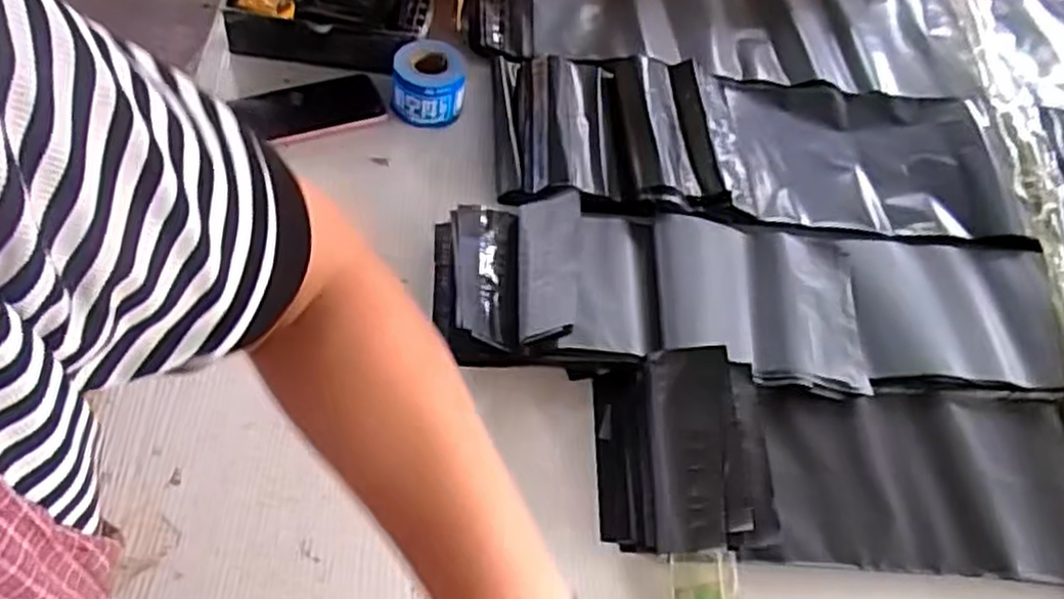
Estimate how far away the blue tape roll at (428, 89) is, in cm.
82.4
